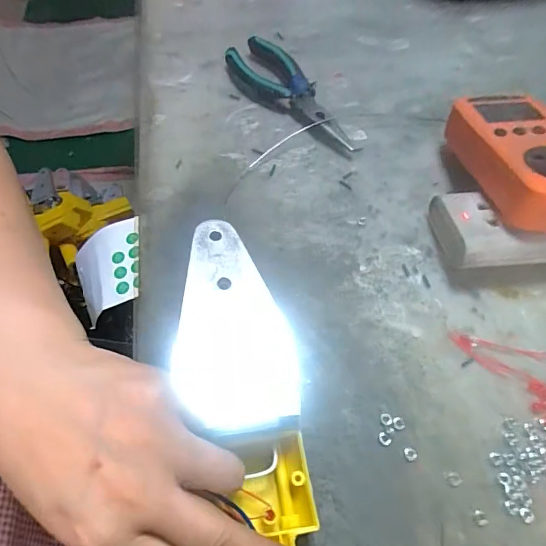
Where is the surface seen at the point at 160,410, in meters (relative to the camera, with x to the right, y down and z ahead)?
(-0.046, 0.057, 0.172)

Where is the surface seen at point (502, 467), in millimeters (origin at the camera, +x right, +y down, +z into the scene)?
(131, 112, 244)

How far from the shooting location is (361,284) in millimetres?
301

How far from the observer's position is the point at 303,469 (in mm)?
222

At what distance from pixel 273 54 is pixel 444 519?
15.38 inches

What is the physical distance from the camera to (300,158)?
359mm

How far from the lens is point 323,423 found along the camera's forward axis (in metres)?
0.254

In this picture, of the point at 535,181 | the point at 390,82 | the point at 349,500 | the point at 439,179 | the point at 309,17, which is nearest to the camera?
the point at 349,500

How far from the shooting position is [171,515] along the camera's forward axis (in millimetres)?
165

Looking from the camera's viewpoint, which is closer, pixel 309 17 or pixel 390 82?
pixel 390 82

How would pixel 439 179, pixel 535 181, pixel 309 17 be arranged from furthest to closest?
pixel 309 17, pixel 439 179, pixel 535 181

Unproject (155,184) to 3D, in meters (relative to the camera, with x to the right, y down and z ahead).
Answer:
(-0.096, -0.072, 0.339)

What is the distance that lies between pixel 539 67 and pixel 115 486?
518 mm

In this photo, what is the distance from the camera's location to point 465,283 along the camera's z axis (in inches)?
11.87

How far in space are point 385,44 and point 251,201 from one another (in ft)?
0.811

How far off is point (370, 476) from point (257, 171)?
0.780 ft

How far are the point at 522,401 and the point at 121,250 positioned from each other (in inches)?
11.42

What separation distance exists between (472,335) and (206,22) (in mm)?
402

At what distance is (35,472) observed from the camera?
16.1 cm

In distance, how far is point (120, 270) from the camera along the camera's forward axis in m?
0.307

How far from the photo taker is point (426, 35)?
44.5 centimetres

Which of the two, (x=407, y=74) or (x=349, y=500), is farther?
(x=407, y=74)

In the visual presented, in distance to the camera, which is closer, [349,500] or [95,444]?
[95,444]
